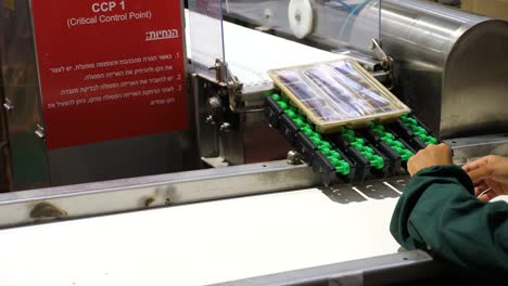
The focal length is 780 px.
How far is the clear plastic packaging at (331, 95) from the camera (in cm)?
166.4
